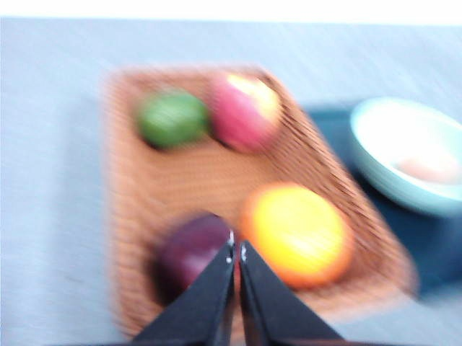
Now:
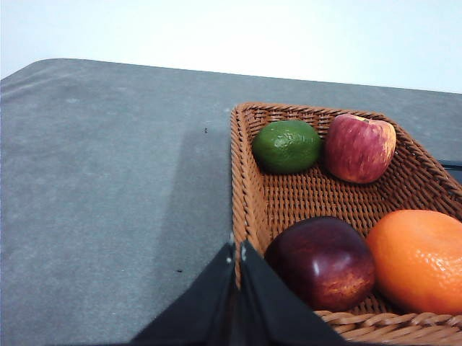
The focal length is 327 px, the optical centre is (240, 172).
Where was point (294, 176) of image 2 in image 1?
[187, 152]
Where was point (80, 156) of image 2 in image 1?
out of view
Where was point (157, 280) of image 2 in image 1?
[48, 293]
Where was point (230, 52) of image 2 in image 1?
out of view
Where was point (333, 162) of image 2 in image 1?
[220, 133]
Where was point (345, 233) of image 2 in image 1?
[215, 231]
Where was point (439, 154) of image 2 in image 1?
[326, 100]
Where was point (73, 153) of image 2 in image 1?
out of view
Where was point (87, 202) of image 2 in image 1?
out of view
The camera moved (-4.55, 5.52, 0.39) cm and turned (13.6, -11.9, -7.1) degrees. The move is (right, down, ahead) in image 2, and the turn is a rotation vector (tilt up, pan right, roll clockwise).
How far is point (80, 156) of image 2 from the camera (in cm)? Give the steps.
Same point in image 1: out of view, so can't triangulate
Depth ≈ 37.8 cm
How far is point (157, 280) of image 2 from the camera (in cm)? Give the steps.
Same point in image 1: (48, 293)
Lens distortion: small
Corrected for the turn = (48, 293) rotated by (-13.6, 11.9, 7.1) degrees = (97, 351)
Shift in y = 351 − 280 = 71 px
Pixels from centre = 351 − 172 = 179 px
Depth = (focal length × move down − pixels from centre × move ahead) / shift = (327 × 5.52 − 179 × 0.39) / 71 = (1805.04 − 69.81) / 71 = 1735.23 / 71 = 24.4 cm
